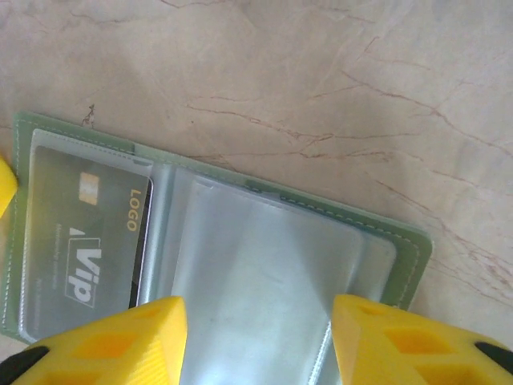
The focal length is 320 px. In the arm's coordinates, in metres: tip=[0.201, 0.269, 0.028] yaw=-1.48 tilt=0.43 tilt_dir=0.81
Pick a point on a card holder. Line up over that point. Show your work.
Card holder: pixel (264, 233)
Going straight down, the gripper lands at: (270, 289)
Error right in the picture: about -0.002 m
Error up in the picture: about 0.020 m
Picture right, in the arm's axes = (cos(yaw), sin(yaw)) = (cos(-1.48), sin(-1.48)) = (0.091, -0.996)
Picture up, in the arm's axes = (-sin(yaw), cos(yaw)) = (0.996, 0.091)
Move = error right * picture right + error up * picture up = -0.002 * (0.091, -0.996) + 0.020 * (0.996, 0.091) = (0.020, 0.004) m
New position = tip + move = (0.201, 0.269) + (0.020, 0.004) = (0.221, 0.273) m
Length of the move = sqrt(0.020^2 + 0.004^2) = 0.02040 m
Lined up before moving (within 0.02 m)? 0.02040 >= 0.02, so no
